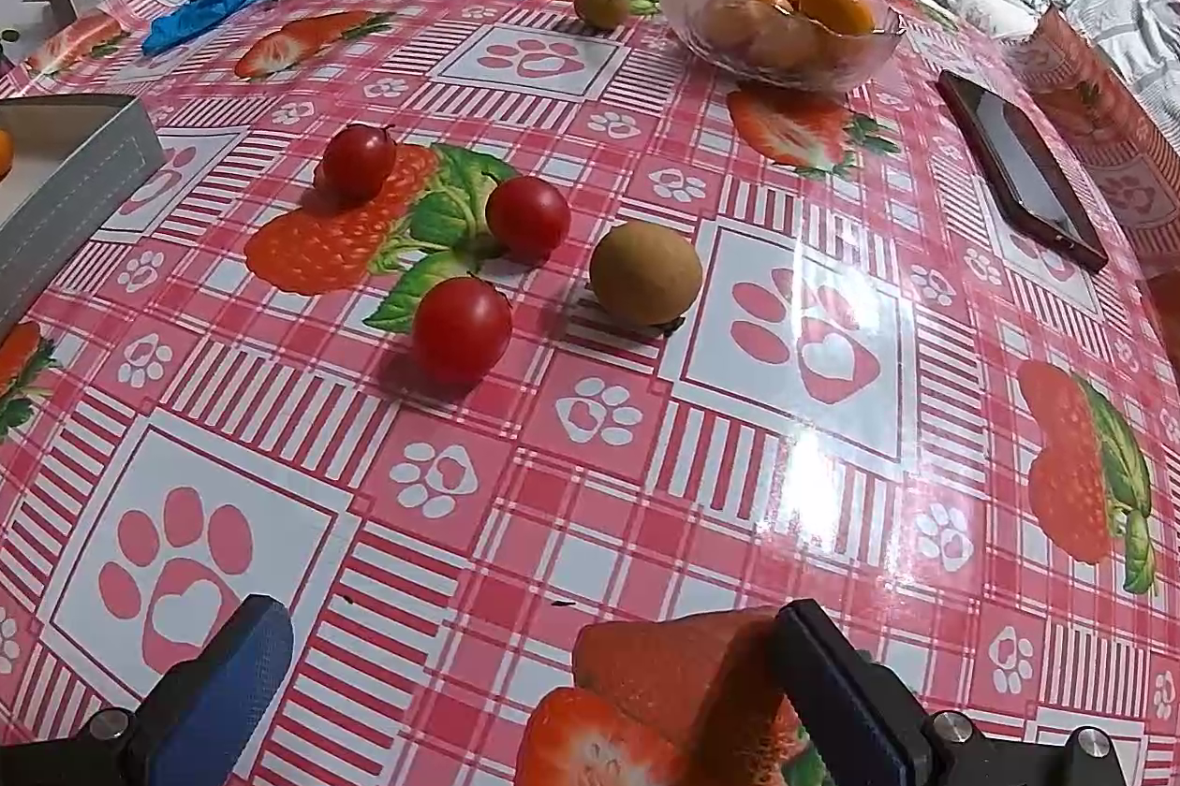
The brown kiwi measures 2.7 cm across.
The segment joining the brown kiwi @ [644, 270] and the blue cloth @ [212, 4] has a length of 37.7 cm.
Weighing the brown kiwi against the blue cloth for camera distance, the nearer is the brown kiwi.
